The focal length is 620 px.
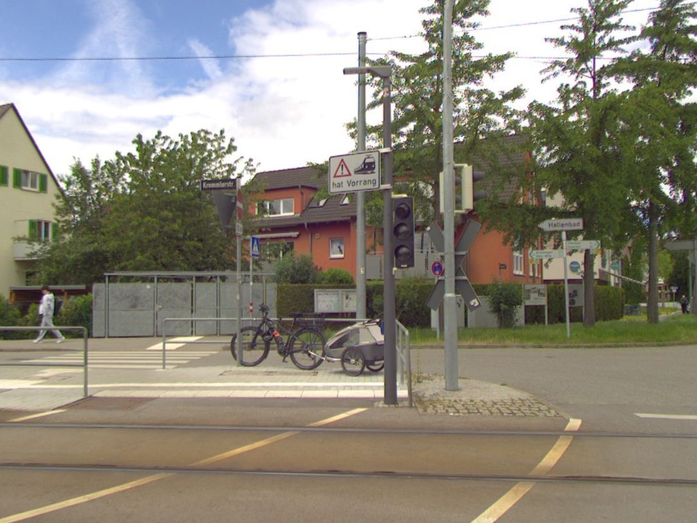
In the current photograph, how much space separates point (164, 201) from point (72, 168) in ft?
15.2

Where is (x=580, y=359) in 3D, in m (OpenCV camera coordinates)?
(4.80, 1.99, 13.32)

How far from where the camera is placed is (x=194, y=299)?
21213 mm

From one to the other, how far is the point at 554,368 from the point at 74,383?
8547mm

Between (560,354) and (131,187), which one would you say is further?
(131,187)

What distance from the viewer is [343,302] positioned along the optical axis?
22.7 m

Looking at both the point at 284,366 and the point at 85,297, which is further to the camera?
the point at 85,297

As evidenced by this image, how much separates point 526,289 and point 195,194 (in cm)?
1361

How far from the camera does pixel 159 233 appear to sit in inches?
1003

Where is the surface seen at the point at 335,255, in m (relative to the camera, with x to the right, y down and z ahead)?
(-0.84, -0.33, 36.50)

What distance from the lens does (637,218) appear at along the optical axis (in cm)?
2478

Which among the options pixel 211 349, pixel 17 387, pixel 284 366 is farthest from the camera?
pixel 211 349

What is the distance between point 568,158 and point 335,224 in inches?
719

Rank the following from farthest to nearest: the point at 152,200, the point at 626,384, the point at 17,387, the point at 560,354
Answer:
the point at 152,200
the point at 560,354
the point at 626,384
the point at 17,387

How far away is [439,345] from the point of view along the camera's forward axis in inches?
694

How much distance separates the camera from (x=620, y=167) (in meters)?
21.5

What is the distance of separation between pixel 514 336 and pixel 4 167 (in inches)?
1143

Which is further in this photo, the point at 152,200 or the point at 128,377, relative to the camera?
the point at 152,200

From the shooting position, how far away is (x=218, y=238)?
94.8ft

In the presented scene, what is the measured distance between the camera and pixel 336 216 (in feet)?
117

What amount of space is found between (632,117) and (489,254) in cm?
1188

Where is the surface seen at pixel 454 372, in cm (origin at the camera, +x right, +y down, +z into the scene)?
(171, 176, 1030)

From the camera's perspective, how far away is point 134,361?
1330 cm
